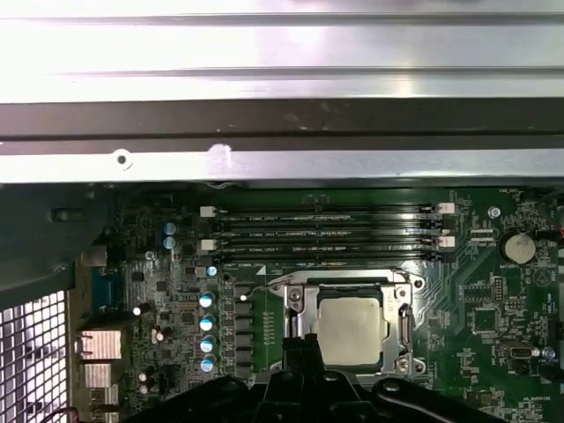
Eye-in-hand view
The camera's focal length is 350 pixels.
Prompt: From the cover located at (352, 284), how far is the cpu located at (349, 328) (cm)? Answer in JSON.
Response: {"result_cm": 2.8}

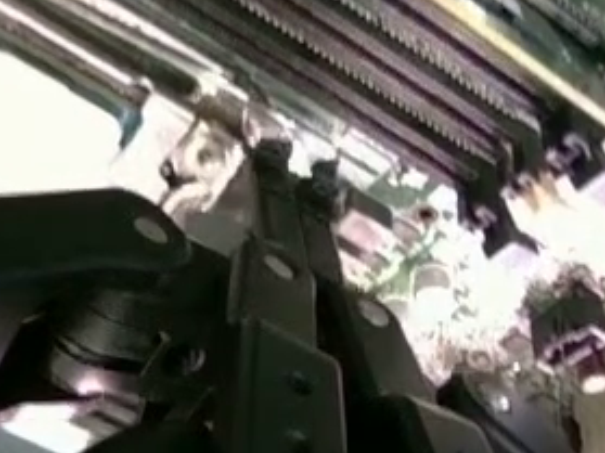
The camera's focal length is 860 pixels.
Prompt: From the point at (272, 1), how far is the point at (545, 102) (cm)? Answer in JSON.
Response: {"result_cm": 4.9}

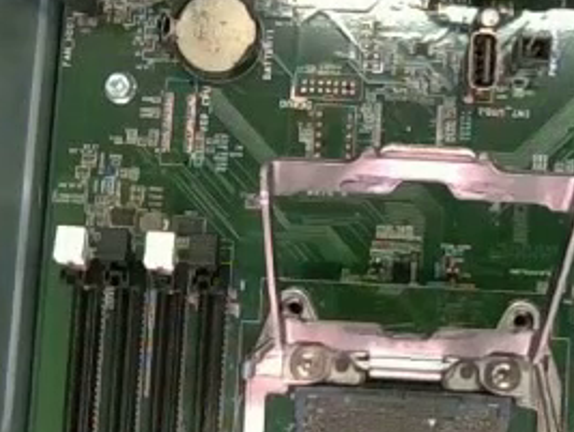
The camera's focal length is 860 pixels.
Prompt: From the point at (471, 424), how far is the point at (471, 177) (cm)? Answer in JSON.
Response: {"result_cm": 7.3}

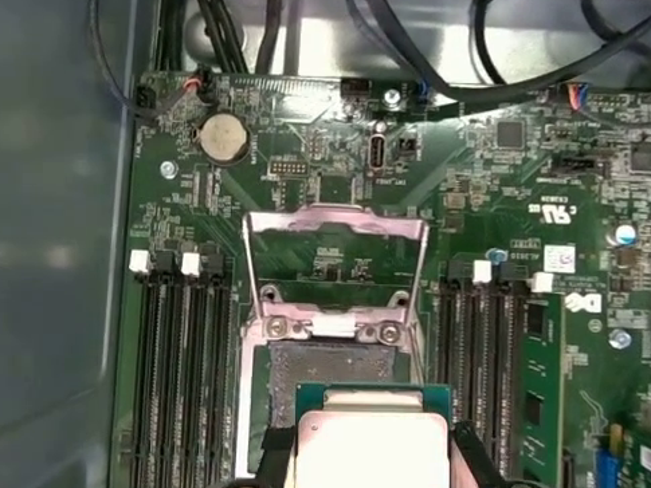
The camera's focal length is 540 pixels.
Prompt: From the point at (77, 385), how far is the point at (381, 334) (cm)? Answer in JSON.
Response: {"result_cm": 11.7}

